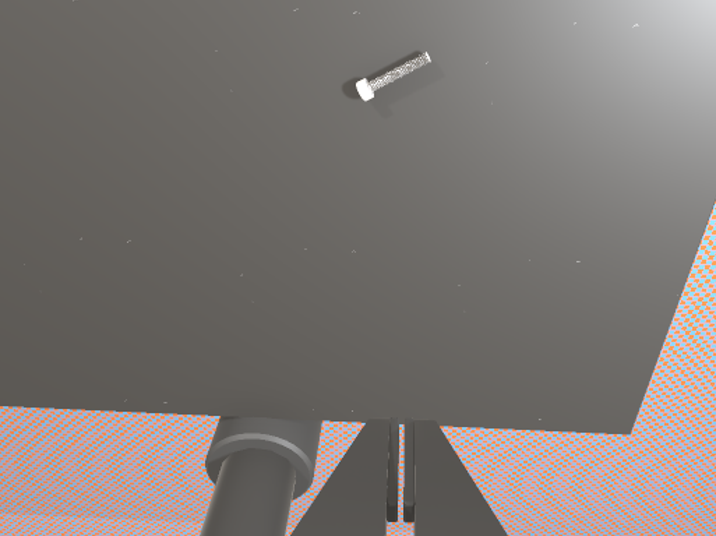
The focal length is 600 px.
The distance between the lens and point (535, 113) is 34 cm.
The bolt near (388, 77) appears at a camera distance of 33 cm.
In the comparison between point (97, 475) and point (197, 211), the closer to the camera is point (197, 211).
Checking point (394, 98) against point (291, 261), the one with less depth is point (394, 98).
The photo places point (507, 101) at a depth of 34 cm.
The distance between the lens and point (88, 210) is 40 cm.
